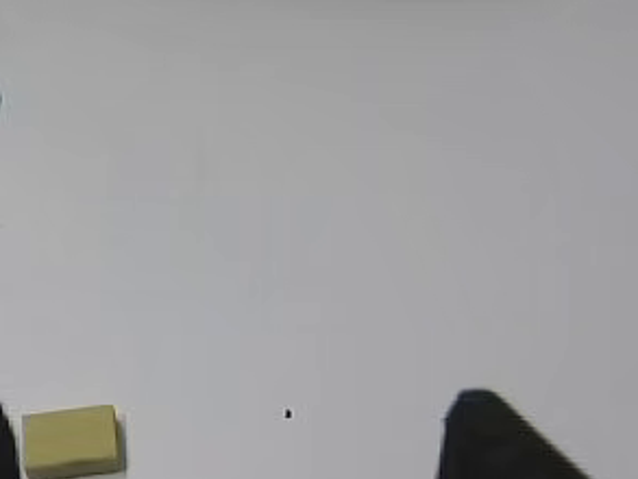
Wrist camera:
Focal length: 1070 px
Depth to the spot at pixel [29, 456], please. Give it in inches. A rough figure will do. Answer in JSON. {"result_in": 14}
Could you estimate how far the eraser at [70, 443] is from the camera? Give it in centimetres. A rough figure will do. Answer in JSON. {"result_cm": 35}
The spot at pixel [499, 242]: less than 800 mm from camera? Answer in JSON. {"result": true}
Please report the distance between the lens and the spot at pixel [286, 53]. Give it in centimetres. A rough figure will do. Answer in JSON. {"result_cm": 49}
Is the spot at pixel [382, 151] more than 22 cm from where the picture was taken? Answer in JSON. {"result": true}
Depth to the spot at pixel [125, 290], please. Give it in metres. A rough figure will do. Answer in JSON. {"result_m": 0.41}
